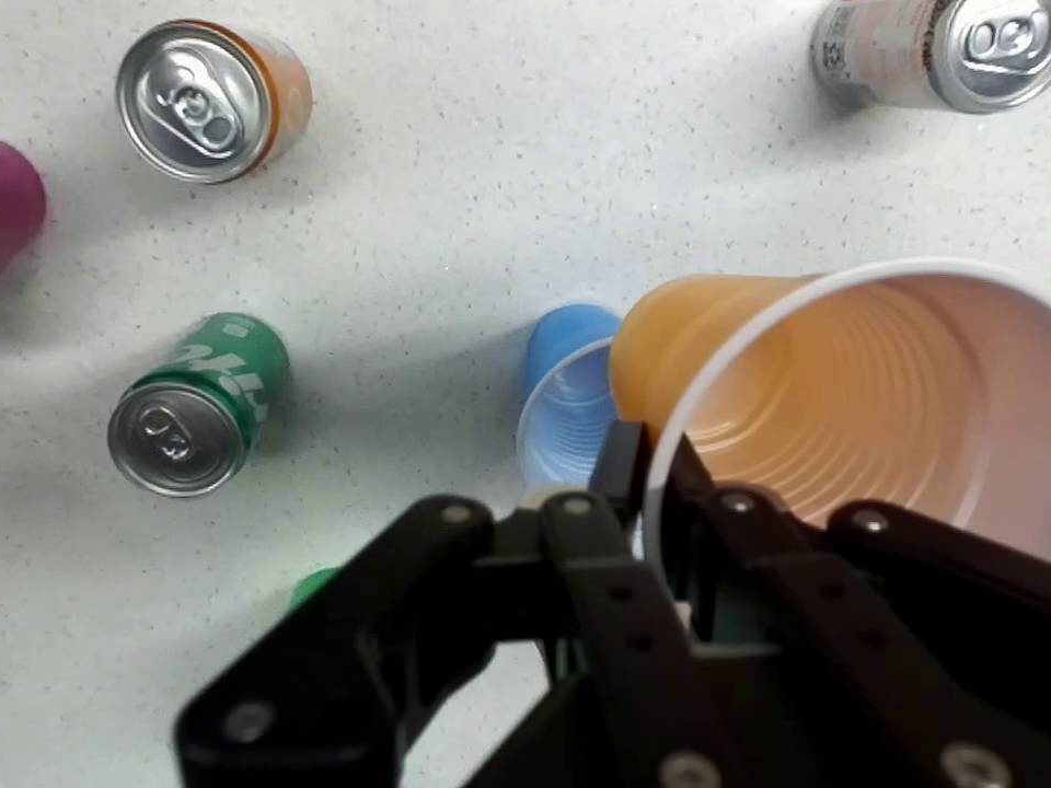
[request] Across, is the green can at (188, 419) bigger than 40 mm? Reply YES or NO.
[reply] YES
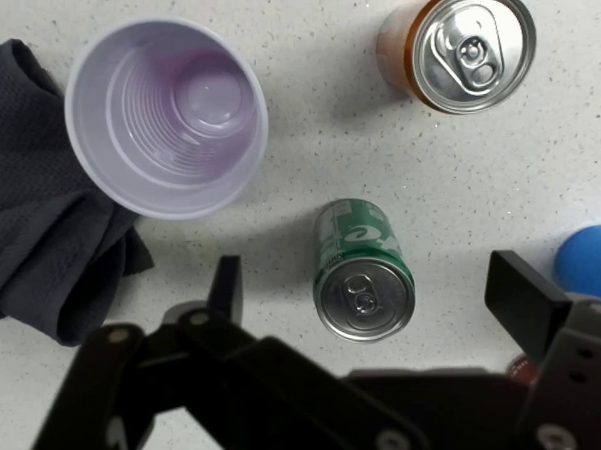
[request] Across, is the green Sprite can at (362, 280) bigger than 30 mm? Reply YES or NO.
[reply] YES
